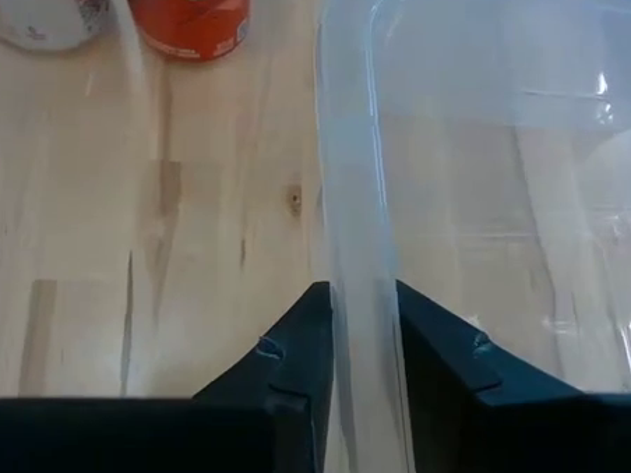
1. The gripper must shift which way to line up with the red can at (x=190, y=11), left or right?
Left
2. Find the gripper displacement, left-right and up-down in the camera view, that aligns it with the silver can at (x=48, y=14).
0.145 m left / 0.076 m up
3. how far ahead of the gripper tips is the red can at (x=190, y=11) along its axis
0.144 m
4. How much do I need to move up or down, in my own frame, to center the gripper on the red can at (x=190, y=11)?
0.077 m up
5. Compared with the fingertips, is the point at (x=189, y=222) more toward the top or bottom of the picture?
Top
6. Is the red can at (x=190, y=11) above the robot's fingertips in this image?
Yes
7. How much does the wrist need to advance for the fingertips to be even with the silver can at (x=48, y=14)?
0.146 m
